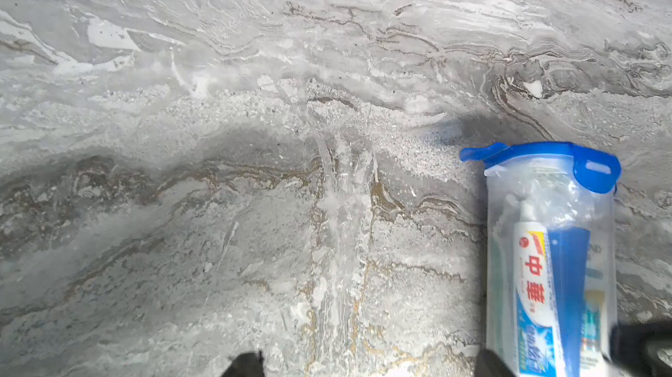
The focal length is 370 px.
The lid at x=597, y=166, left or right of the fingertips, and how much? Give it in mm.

Right: 137 millimeters.

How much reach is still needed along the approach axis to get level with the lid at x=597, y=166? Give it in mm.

Approx. 133 millimeters.

